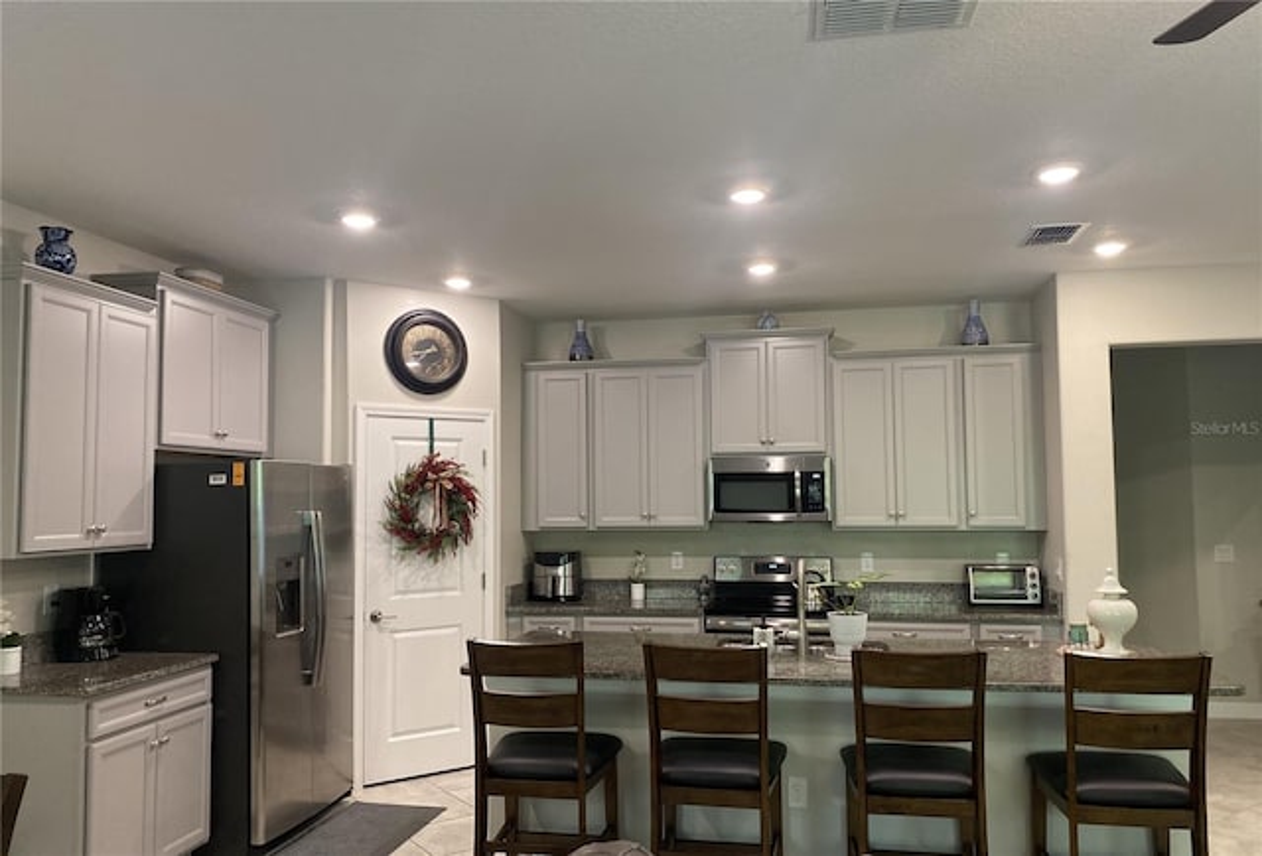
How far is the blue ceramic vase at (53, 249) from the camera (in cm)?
370.7
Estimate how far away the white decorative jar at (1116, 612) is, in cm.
331.8
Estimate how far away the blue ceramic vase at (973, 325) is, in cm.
570.3
